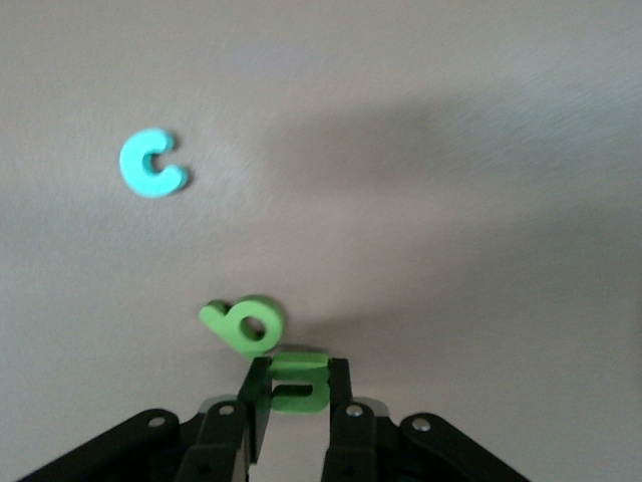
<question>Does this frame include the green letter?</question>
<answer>Yes.</answer>
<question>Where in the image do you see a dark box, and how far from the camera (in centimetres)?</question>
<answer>No dark box visible.</answer>
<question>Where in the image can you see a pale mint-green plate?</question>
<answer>Not visible.</answer>
